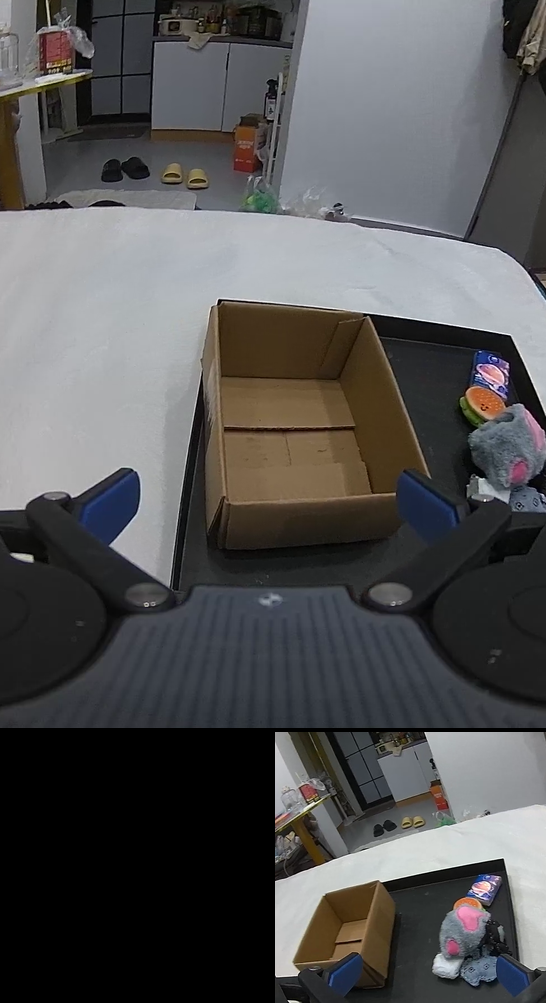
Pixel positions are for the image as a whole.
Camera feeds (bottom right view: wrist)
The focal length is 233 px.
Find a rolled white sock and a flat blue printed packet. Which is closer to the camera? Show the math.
Rolled white sock: pixel (446, 967), depth ≈ 31.4 cm
Flat blue printed packet: pixel (485, 889), depth ≈ 40.7 cm
Compare the depths: 31.4 < 40.7
Closer: rolled white sock
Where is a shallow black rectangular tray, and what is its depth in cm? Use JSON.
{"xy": [511, 912], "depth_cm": 36.5}
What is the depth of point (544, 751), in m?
1.129
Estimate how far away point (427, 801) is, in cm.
239.1
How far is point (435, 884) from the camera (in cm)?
50.2
